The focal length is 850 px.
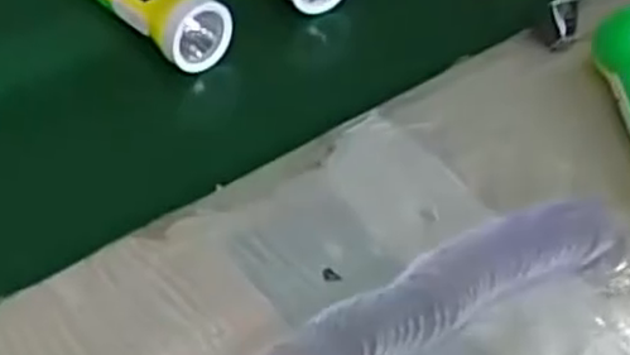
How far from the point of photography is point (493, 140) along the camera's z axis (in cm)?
57.1

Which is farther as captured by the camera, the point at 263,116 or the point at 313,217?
the point at 263,116

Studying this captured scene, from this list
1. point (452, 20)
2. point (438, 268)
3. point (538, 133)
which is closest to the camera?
point (438, 268)

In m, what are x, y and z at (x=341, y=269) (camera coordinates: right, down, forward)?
(0.015, 0.054, 0.498)

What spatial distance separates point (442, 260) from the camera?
0.488 metres

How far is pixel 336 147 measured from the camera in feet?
1.860

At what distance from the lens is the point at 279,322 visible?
1.534 feet

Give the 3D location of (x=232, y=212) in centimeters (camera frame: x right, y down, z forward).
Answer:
(-5.1, 2.2, 52.7)

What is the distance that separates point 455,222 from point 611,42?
17.5 centimetres

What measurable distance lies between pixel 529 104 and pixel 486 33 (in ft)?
0.543

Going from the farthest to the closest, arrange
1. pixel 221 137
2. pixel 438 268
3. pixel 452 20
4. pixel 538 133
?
pixel 452 20
pixel 221 137
pixel 538 133
pixel 438 268

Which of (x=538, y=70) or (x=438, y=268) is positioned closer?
(x=438, y=268)

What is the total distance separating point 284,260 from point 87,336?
122 mm

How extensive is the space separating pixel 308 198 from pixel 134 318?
0.136 metres

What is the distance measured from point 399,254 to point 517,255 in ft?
0.217

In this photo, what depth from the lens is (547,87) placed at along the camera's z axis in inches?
23.84

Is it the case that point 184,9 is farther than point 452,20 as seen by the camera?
No

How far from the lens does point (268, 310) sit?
0.474 metres

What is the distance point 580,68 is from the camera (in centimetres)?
61.5

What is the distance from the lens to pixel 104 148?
1.955ft

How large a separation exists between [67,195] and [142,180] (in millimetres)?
53

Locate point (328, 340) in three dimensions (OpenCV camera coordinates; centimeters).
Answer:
(0.7, 8.8, 45.7)

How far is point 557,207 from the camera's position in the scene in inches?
20.59
